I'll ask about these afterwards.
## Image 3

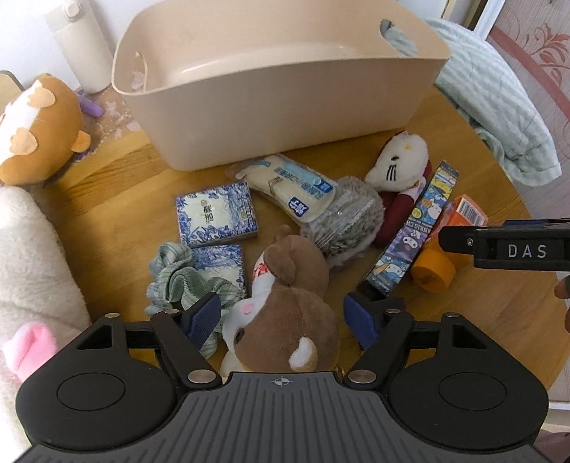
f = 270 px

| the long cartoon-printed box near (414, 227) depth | 0.194 m |
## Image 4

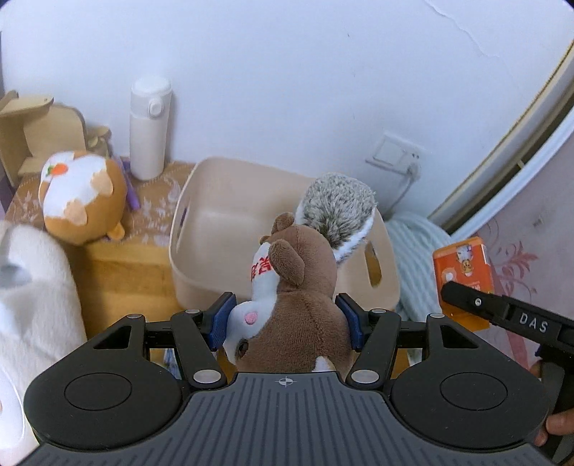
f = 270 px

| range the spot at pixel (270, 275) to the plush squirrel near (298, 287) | 0.015 m |
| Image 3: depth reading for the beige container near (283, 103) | 0.175 m |
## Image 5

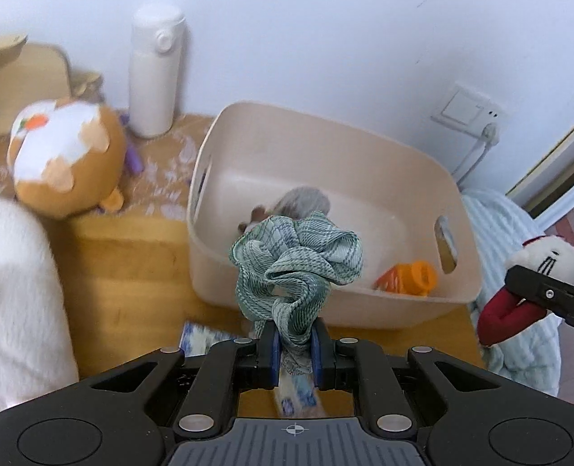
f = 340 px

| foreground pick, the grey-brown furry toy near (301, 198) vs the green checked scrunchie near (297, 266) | the green checked scrunchie |
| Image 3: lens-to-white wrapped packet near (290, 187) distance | 0.203 m |
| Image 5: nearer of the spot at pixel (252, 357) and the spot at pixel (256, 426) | the spot at pixel (256, 426) |
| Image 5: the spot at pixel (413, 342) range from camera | 0.363 m |
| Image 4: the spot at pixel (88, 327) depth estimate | 0.249 m |
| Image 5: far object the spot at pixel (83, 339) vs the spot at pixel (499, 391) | the spot at pixel (83, 339) |
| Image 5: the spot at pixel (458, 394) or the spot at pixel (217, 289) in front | the spot at pixel (458, 394) |
